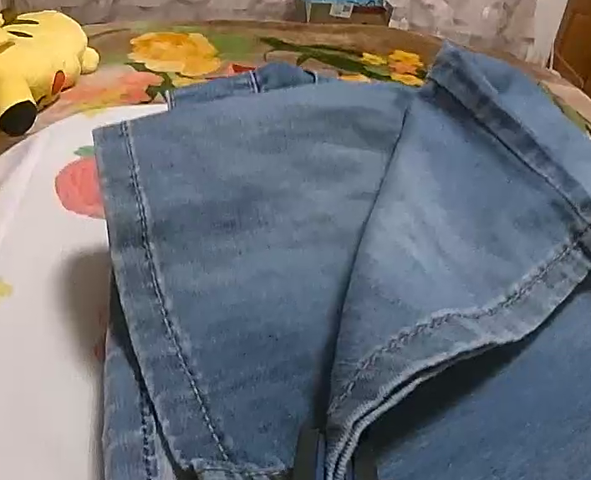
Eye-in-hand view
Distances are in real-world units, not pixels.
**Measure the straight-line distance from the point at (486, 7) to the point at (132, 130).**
Close to 192.2 cm.

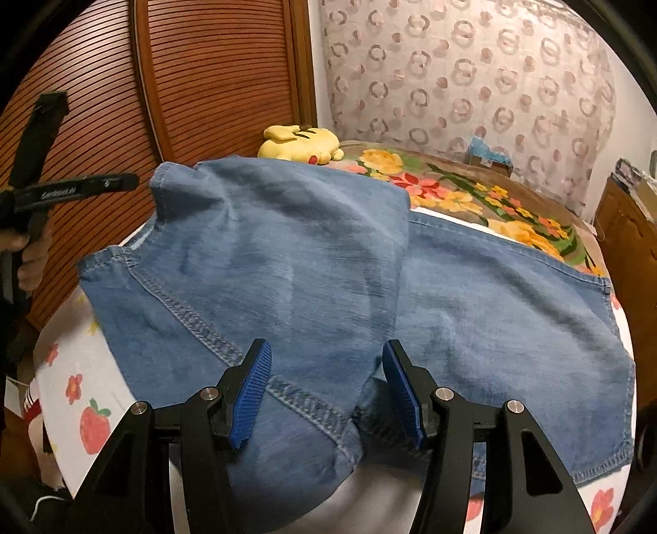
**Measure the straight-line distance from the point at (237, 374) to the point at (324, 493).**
Close to 6.6 cm.

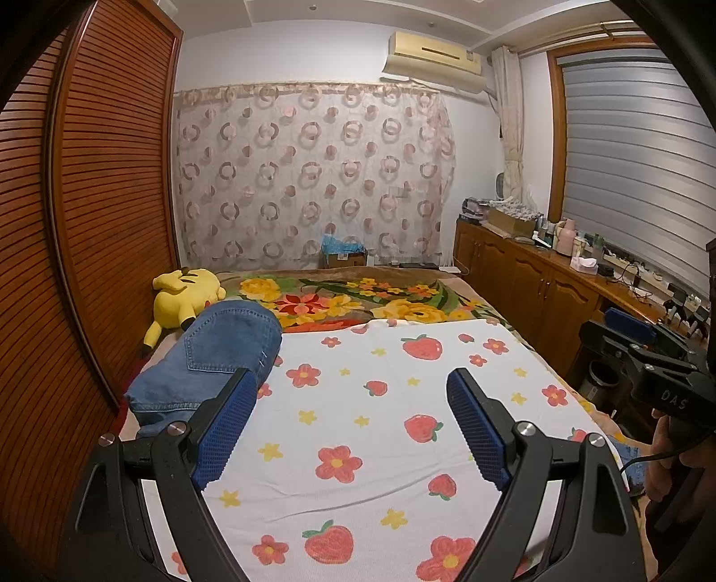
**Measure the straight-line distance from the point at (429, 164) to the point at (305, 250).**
Close to 112.2 cm.

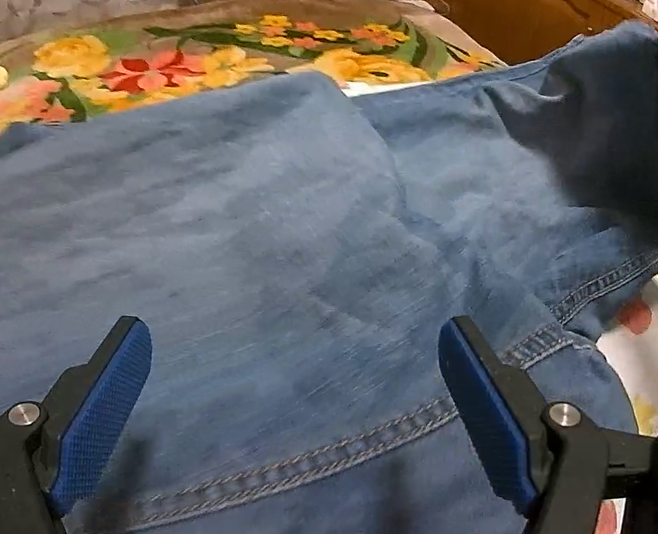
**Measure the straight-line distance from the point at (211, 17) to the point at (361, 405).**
Close to 114.0 cm.

